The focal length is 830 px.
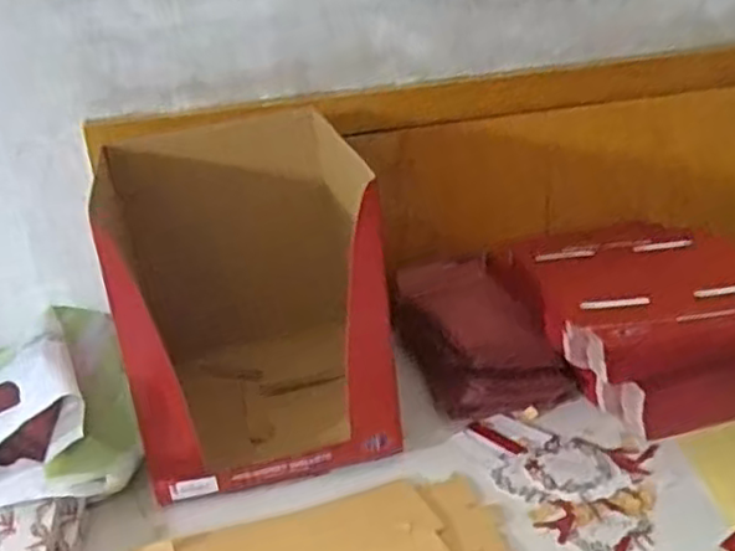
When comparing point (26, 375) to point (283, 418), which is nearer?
point (26, 375)

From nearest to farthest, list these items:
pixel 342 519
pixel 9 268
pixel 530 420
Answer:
1. pixel 342 519
2. pixel 530 420
3. pixel 9 268

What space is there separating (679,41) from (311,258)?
469 millimetres

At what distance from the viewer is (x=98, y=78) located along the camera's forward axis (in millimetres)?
787

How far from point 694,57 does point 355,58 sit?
0.370 metres

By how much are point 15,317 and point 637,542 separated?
2.041ft

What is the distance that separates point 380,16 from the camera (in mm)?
822

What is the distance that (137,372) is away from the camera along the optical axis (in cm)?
59.8

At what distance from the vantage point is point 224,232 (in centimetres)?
79.4

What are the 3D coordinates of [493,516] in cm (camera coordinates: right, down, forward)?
(9.4, 18.0, 61.6)

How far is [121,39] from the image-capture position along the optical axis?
30.61 inches

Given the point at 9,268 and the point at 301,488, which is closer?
the point at 301,488

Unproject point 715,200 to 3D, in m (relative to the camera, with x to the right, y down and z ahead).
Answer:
(0.394, -0.085, 0.937)

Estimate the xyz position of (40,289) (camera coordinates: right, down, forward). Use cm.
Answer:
(-33.3, 1.5, 83.8)

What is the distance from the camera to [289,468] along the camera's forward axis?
0.663 metres

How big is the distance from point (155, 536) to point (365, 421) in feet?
0.593

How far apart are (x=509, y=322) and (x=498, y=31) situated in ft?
1.000

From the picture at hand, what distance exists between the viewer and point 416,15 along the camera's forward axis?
829mm

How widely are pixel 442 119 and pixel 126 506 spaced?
0.478m

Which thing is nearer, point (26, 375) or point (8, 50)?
point (26, 375)

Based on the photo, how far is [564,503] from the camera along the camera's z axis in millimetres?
624

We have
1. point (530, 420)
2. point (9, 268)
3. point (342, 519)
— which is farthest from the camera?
point (9, 268)

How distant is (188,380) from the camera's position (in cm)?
79.9
